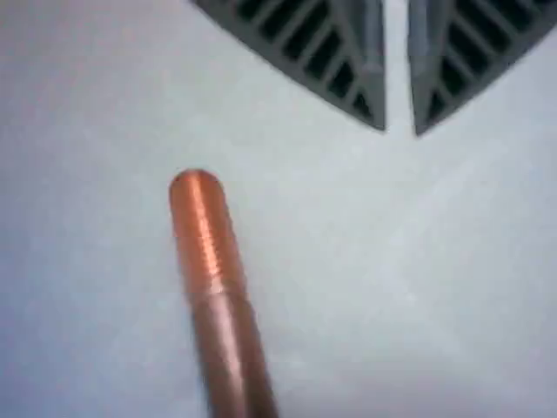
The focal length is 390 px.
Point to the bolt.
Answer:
(213,279)

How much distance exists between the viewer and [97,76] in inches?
5.92

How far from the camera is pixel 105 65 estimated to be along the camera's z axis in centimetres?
14.8

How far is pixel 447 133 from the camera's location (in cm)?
14.0
